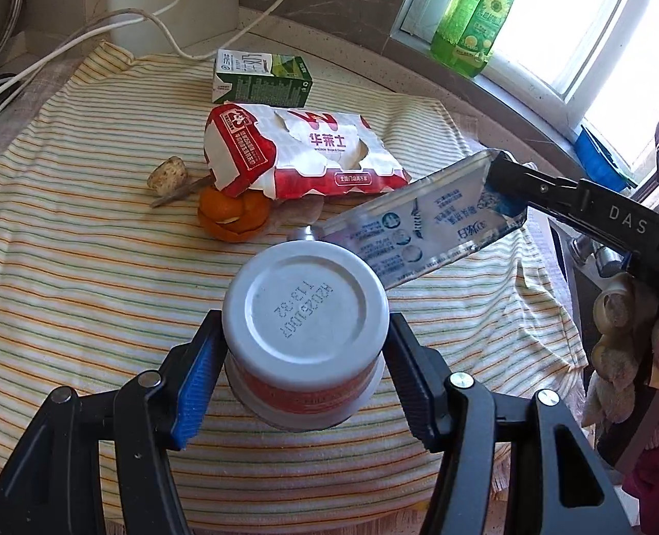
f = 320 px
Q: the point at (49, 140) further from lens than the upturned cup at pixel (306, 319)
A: Yep.
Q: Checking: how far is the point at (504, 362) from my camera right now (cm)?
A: 21.0
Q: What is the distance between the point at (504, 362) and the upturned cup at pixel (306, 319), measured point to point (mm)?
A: 188
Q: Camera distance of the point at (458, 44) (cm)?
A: 37.0
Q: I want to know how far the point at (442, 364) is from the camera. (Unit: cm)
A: 9.0
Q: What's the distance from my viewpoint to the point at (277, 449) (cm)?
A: 14.6
